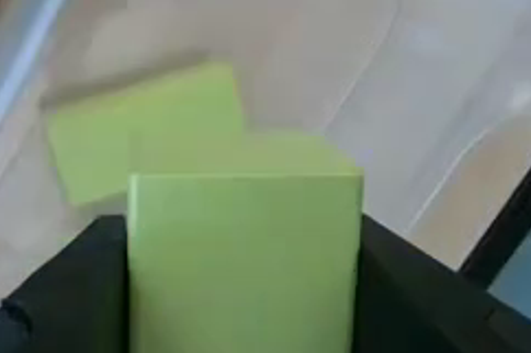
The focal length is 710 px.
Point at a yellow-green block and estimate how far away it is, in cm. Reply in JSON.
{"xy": [242, 202], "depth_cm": 8.8}
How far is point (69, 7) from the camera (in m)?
0.213
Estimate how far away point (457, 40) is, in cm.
25.9
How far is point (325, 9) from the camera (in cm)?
23.8
